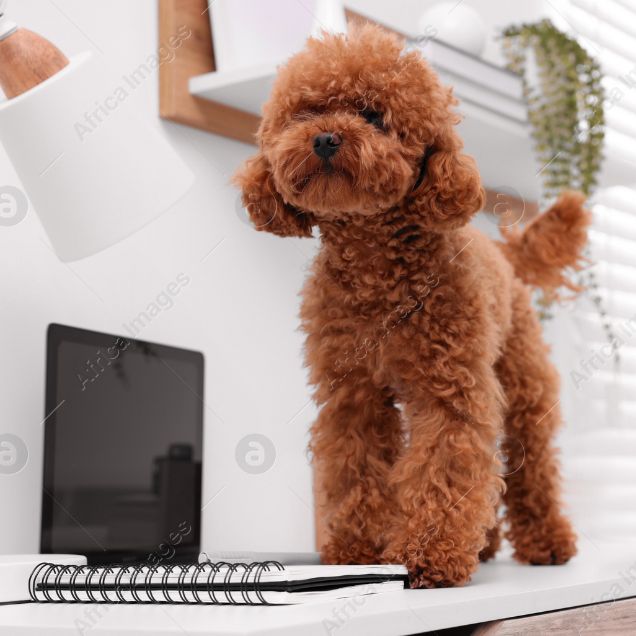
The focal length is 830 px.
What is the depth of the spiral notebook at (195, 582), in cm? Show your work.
Opposite edges: (28, 582), (407, 582)
Real size ≈ 36.4 cm
Size in the image = 407 − 28 = 379 px
Distance = focal length × real size / size in the image = 830 × 36.4 / 379 = 79.7 cm
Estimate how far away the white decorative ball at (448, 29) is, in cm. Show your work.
Opposite edges: (420, 17), (485, 40)
Real size ≈ 14.6 cm
Size in the image = √((485 − 420)² + (40 − 17)²) = 69 px
Distance = focal length × real size / size in the image = 830 × 14.6 / 69 = 175.6 cm
